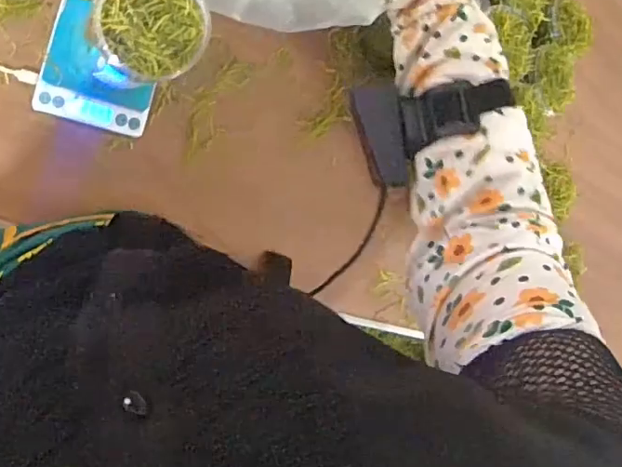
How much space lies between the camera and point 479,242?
354mm

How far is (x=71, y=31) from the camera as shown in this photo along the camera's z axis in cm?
44.1

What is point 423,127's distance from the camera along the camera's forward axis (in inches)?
14.93

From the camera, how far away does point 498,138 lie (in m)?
0.355

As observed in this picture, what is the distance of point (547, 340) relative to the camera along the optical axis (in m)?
0.262

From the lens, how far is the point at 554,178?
62.1cm

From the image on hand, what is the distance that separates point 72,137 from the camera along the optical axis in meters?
0.475
